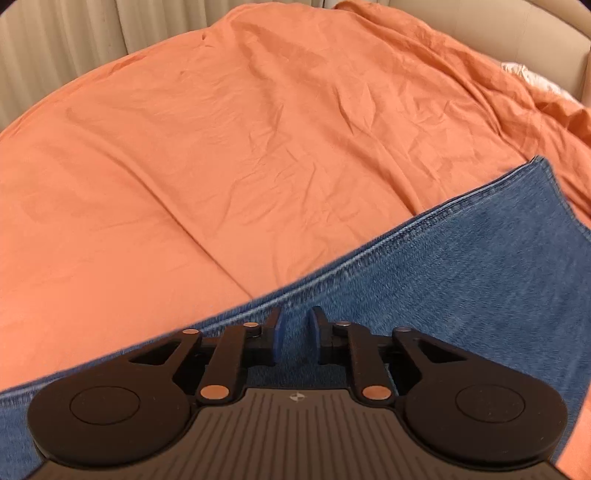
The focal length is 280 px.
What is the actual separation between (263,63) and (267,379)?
419 mm

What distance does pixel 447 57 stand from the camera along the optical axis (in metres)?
0.351

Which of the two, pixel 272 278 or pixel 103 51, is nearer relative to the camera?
pixel 272 278

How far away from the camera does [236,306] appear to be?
15.1 cm

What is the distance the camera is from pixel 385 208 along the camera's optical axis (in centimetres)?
21.4

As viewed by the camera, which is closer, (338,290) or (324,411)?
(324,411)

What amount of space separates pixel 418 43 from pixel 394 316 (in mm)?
510

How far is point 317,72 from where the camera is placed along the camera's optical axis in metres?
0.328

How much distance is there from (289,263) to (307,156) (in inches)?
4.41

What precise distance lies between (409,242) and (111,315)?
20.6 cm

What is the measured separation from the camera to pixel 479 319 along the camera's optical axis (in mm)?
147

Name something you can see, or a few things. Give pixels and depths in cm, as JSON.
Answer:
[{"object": "orange duvet", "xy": [221, 147], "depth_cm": 25.0}]

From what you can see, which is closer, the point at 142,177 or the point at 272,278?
the point at 272,278

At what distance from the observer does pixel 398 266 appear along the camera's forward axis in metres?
0.166

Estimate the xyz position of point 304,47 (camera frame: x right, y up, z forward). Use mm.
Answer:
(18, 321, 363)

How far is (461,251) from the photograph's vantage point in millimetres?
175

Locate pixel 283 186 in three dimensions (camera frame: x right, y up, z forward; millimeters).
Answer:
(-8, 50, 221)

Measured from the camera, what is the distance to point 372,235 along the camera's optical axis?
198mm
